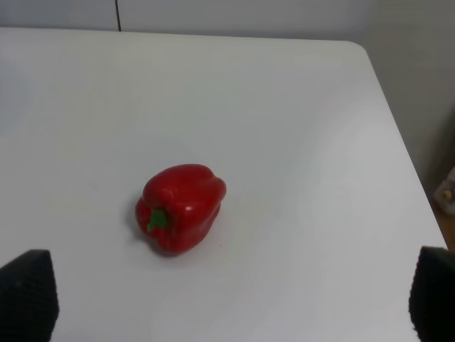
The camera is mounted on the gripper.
pixel of the lobed red bell pepper: (181, 207)
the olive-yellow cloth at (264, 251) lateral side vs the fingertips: not in frame
